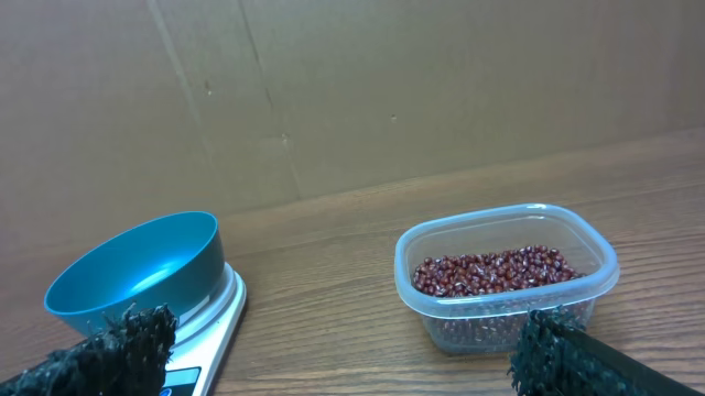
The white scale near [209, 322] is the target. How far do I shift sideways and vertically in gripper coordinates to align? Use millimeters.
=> left by 142 millimeters, down by 193 millimeters
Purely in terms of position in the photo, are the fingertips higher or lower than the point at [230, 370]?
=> higher
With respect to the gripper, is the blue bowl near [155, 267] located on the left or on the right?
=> left
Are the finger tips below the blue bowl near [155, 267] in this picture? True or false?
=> true
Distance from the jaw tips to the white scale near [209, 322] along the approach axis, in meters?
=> 0.200 meters
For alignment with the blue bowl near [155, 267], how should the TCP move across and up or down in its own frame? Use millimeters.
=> left by 238 millimeters, down by 189 millimeters
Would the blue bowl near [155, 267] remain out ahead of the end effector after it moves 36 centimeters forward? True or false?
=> false
